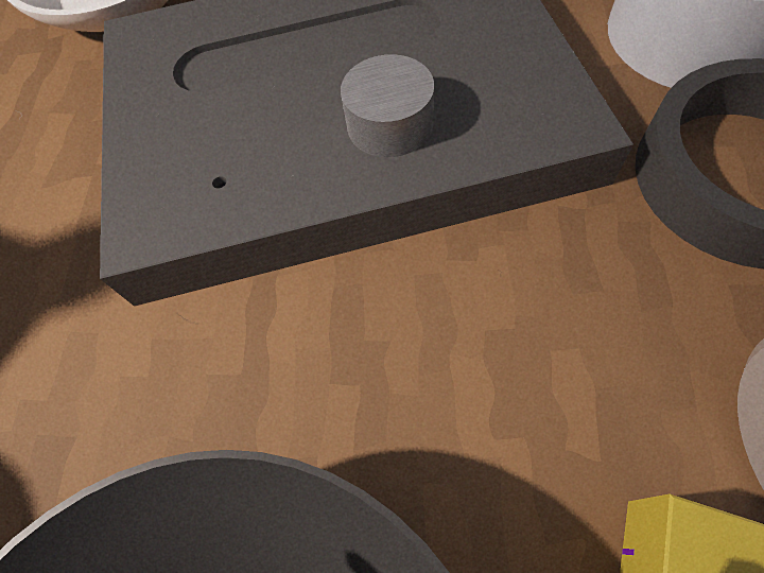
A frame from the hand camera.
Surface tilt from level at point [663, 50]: 90 deg
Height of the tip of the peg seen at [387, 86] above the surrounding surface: 2.0 centimetres
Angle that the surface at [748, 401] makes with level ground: 90 deg
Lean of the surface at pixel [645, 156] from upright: 0 deg
